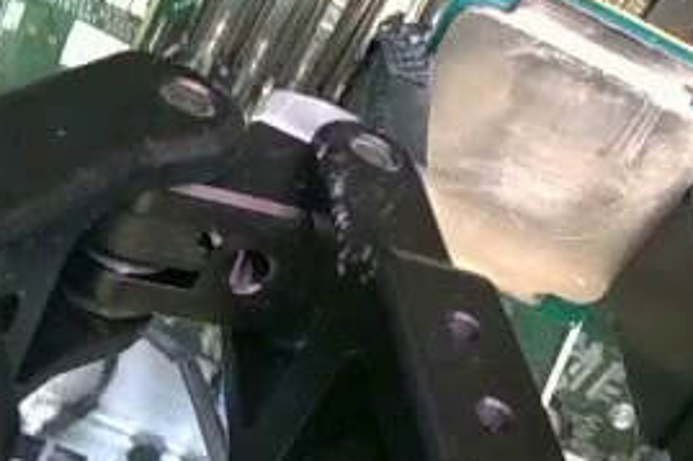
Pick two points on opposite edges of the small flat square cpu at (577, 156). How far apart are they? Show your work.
Actual span ≈ 3.9 cm
Opposite edges: (426, 73), (669, 207)
Span in pixels = sqrt((669 - 426)^2 + (207 - 73)^2) = 277 px
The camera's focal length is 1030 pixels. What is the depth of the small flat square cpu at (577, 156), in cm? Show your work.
Distance = focal length * actual span / span in pixels = 1030 * 3.9 / 277 = 14.5 cm
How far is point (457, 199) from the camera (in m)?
0.146
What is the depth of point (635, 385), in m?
0.141
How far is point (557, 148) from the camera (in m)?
0.140
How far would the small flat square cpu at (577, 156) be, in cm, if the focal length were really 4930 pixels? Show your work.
Distance = focal length * actual span / span in pixels = 4930 * 3.9 / 277 = 69.4 cm
